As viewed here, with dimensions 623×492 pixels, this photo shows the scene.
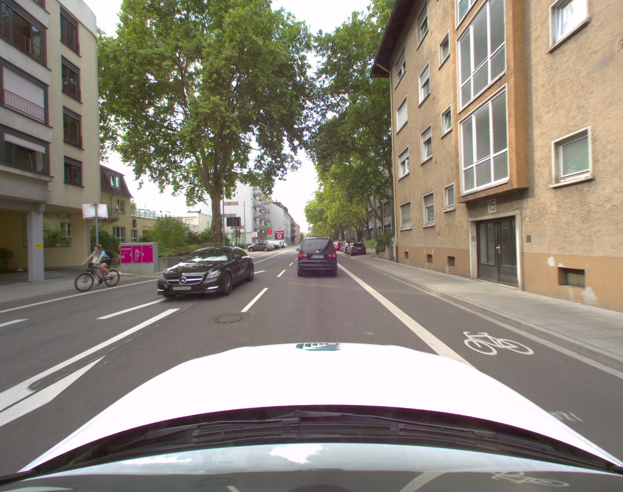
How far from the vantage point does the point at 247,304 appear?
6.56 m

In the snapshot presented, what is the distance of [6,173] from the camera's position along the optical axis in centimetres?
1097

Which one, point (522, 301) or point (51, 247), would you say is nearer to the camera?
point (522, 301)

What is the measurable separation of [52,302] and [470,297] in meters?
11.5

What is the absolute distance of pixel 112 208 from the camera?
1267 inches

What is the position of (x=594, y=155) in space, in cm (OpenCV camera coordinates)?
(534, -168, 502)

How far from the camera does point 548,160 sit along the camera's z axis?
237 inches

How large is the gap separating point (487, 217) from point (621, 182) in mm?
3496

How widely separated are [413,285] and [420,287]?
30cm

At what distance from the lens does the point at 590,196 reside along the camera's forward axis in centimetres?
515

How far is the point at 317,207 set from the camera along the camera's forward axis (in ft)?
211

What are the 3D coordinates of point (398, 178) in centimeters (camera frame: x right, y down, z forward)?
(528, -403, 1621)

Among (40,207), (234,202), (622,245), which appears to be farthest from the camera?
(234,202)

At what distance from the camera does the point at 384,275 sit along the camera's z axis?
12069 mm

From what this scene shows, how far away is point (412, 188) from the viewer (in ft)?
46.3

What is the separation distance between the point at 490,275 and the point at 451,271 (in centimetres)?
211

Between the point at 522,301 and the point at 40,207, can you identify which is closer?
the point at 522,301

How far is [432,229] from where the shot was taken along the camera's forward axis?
12.0 metres

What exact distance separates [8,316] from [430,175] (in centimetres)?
1441

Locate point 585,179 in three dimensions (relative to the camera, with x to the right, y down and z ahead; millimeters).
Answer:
(5366, -1294, 5225)

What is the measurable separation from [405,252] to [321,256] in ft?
22.3

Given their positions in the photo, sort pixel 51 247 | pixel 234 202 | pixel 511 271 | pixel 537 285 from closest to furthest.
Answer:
1. pixel 537 285
2. pixel 511 271
3. pixel 51 247
4. pixel 234 202

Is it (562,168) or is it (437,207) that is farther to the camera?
(437,207)
